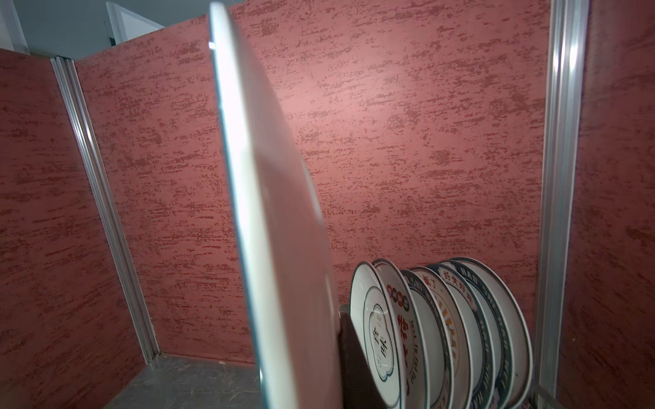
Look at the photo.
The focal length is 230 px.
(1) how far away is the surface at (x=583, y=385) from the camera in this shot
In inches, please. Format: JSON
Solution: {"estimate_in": 17.6}
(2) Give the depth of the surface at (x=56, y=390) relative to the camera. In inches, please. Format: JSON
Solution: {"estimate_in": 24.5}
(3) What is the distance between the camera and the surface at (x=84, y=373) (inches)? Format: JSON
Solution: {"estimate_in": 26.7}
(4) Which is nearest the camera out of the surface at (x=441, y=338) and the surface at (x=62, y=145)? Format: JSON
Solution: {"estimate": "surface at (x=441, y=338)"}
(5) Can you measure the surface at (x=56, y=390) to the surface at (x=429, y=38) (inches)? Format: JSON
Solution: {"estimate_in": 48.4}
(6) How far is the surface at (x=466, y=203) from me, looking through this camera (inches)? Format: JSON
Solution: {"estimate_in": 20.0}
